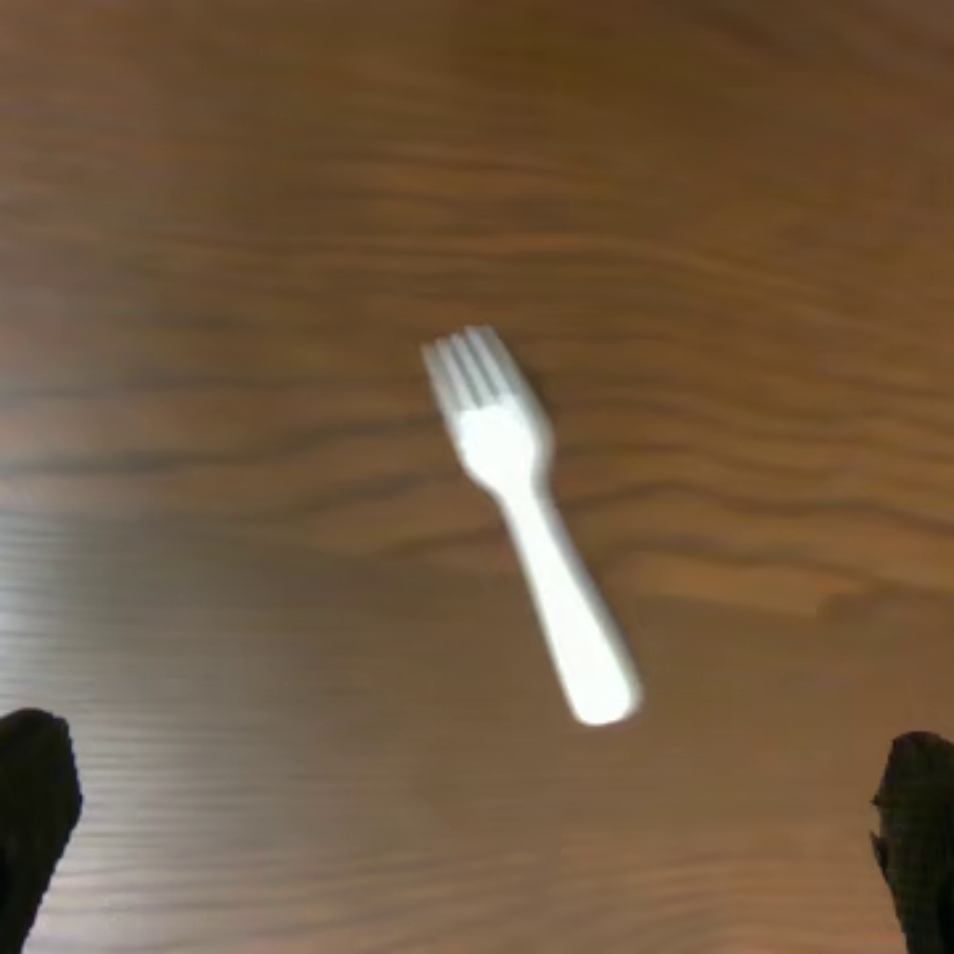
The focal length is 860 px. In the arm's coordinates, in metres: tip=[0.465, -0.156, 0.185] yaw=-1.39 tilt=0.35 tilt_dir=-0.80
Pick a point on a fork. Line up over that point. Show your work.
Fork: at (491, 412)
Where the gripper would land: (296, 446)
Gap right in the image ≈ 0.065 m
Gap up in the image ≈ 0.010 m
Image right, in the arm's axes = (cos(yaw), sin(yaw)) = (cos(-1.39), sin(-1.39)) = (0.180, -0.984)
Image up, in the arm's axes = (-sin(yaw), cos(yaw)) = (0.984, 0.180)
Move = gap right * image right + gap up * image up = 0.065 * (0.180, -0.984) + 0.010 * (0.984, 0.180) = (0.022, -0.062) m
Goal = tip + move = (0.465, -0.156) + (0.022, -0.062) = (0.487, -0.218) m
Length of the move = sqrt(0.022^2 + (-0.062)^2) = 0.066 m
Already lined up (within 0.02 m)? 0.066 >= 0.02, so no
